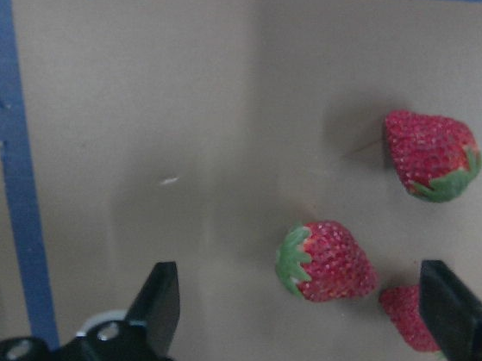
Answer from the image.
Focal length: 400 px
Measure the width of the strawberry at (322, 265) from the image. Report lengths in centimetres. Answer: 3.5
Distance of the strawberry at (322, 265) from the lens? Report lengths in centimetres. Answer: 14.7
